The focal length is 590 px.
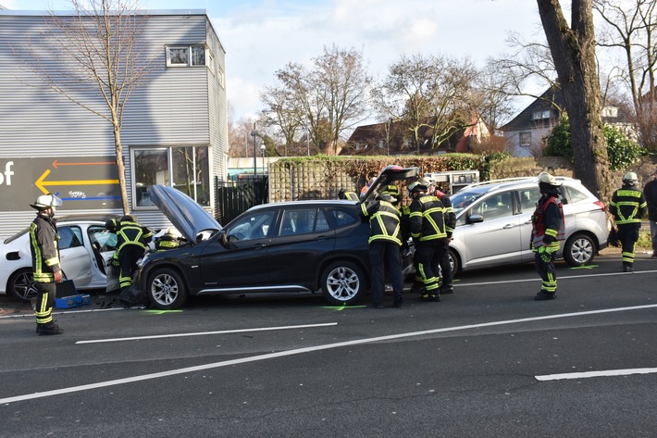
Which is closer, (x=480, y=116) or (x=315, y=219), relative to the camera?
(x=315, y=219)

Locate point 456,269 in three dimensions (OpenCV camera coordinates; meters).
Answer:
(2.29, 0.91, 10.58)

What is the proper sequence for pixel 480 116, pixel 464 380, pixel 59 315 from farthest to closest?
pixel 480 116 → pixel 59 315 → pixel 464 380

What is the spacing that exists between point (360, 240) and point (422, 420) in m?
4.53

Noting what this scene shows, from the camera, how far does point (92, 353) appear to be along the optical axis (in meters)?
6.66

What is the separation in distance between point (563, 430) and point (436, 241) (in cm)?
495

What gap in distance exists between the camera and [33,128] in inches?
687

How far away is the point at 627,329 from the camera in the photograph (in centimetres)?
653

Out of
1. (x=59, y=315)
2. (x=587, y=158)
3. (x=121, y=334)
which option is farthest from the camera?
(x=587, y=158)

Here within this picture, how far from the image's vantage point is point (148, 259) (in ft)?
30.1

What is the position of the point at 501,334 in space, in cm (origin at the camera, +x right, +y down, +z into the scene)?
(191, 128, 655)

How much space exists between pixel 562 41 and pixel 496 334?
9.28 metres

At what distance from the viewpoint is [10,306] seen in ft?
34.3

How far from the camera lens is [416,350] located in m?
6.07

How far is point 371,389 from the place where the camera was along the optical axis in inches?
195

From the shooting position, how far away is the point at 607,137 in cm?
1823

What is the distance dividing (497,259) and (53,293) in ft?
23.8

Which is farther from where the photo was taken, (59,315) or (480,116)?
(480,116)

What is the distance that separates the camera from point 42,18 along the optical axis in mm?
16906

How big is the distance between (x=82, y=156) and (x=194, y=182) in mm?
3332

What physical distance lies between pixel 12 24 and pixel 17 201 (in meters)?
5.09

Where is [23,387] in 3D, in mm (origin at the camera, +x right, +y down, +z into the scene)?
(-2827, 1561, 5484)

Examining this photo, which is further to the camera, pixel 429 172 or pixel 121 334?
pixel 429 172
